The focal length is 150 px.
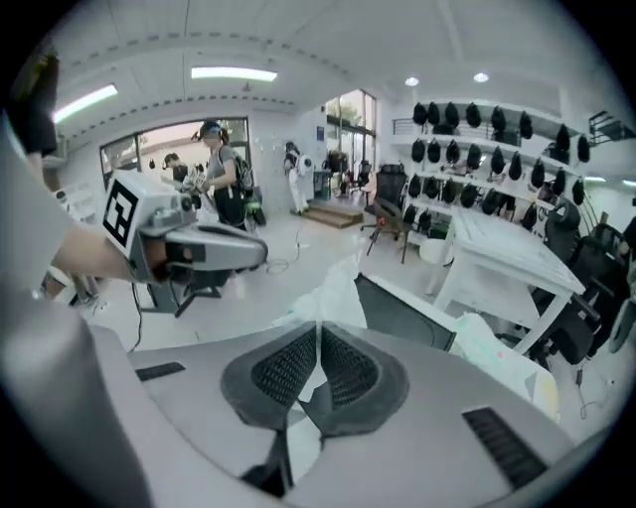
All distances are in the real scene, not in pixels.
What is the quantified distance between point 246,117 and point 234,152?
315.7 centimetres

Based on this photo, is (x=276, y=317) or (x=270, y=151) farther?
(x=270, y=151)

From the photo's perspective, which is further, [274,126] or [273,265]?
[274,126]

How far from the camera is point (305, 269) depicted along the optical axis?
169.7 cm

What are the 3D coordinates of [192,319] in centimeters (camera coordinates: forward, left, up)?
(103.5, 112.4, -62.9)

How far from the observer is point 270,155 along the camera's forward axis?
334.0cm

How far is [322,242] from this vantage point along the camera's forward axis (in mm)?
2285

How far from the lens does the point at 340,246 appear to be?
7.015 feet

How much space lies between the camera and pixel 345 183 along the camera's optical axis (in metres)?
5.032

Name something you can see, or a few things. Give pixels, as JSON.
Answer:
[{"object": "crumpled white paper", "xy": [333, 297]}]

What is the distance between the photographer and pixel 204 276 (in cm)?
15.0

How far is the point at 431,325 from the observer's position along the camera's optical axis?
219mm

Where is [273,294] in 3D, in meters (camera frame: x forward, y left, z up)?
(1.364, 0.428, -0.426)

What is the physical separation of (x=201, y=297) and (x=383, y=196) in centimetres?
292.5

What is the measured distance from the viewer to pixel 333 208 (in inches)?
127.94

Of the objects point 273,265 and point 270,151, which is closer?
point 273,265

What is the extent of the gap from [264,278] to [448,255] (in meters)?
2.135

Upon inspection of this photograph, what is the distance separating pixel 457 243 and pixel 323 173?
15.628 ft
